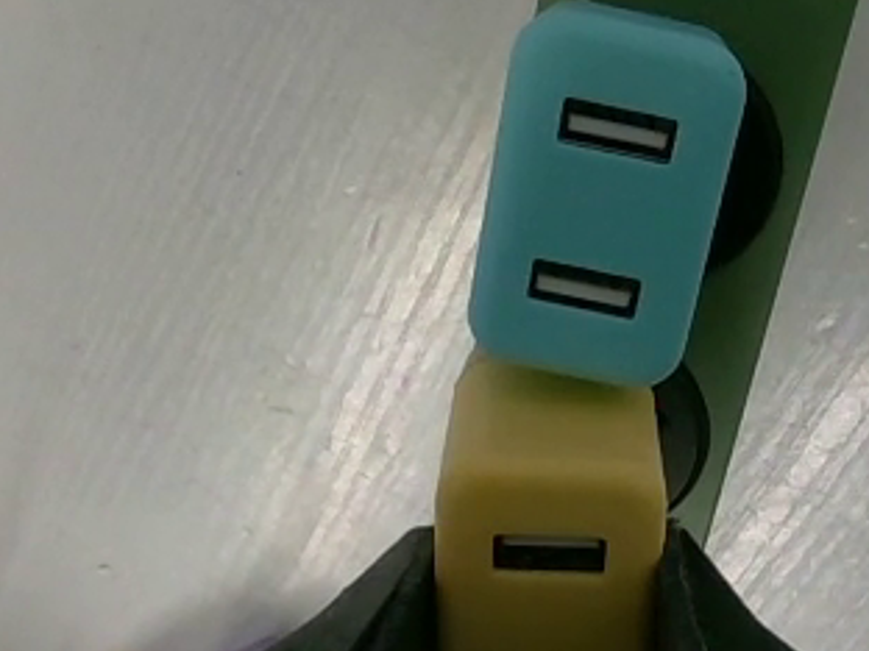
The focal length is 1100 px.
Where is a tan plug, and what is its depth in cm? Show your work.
Location: (555, 513)
Opposite edges: (435, 548), (654, 568)
Apparent size = sqrt((654 - 435)^2 + (568 - 548)^2) = 220 px
Physical size: about 2.6 cm
Depth = focal length * physical size / apparent size = 1100 * 2.6 / 220 = 13.0 cm
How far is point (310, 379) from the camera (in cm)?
21.5
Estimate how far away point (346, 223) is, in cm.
20.3
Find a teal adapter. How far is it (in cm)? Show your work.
Location: (608, 198)
Opposite edges: (562, 371), (643, 16)
Apparent size = sqrt((643 - 562)^2 + (371 - 16)^2) = 364 px
Physical size: about 4.0 cm
Depth = focal length * physical size / apparent size = 1100 * 4.0 / 364 = 12.1 cm
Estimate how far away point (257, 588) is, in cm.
23.2
